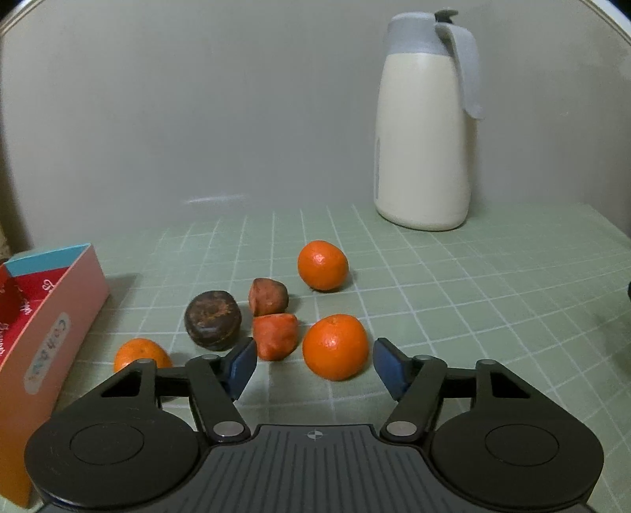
the point at <224, 467> compared to the point at <360, 274>, nearer: the point at <224, 467>
the point at <157, 53> distance from viewpoint: 29.6 cm
line length the point at <360, 274> to the point at <385, 90>: 21.3 cm
nearer of the point at <385, 90> and the point at <354, 203>: the point at <385, 90>
closest to lens, the point at <156, 436> or the point at <352, 96>: the point at <156, 436>
the point at <352, 96> to the point at <224, 467> straight line: 43.2 cm
